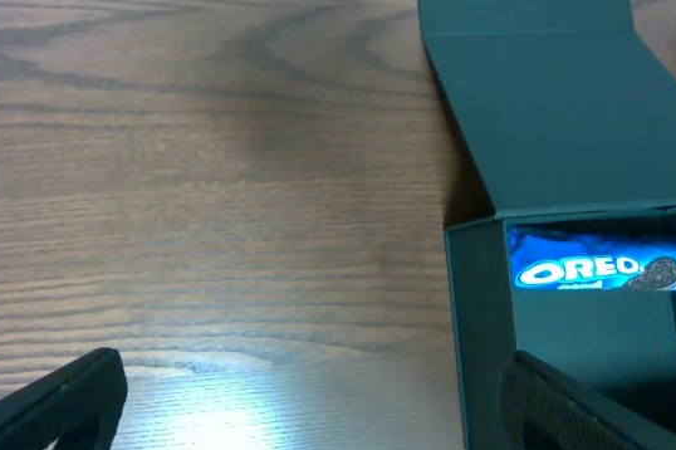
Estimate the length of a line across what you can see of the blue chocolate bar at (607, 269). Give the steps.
Actual span ≈ 3.8 cm
Edges: (607, 288), (608, 236)
Span in pixels = √((608 − 607)² + (288 − 236)²) = 52 px
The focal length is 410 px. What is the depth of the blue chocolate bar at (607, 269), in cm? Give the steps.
Depth = focal length × actual span / span in pixels = 410 × 3.8 / 52 = 30.0 cm
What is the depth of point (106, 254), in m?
0.308
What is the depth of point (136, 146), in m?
0.318
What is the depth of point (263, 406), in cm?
31.0
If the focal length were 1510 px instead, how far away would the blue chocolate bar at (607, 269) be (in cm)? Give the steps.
Depth = focal length × actual span / span in pixels = 1510 × 3.8 / 52 = 110.3 cm
